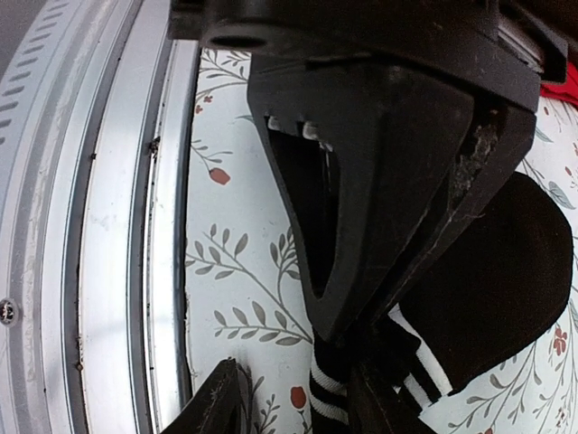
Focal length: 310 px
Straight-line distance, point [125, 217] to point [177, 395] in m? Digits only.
0.069

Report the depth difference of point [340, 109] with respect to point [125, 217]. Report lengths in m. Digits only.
-0.059

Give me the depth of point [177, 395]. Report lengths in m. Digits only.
0.091

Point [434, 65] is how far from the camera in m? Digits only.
0.036

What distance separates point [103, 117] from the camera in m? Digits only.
0.118

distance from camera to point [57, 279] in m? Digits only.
0.095

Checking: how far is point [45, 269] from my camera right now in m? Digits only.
0.095

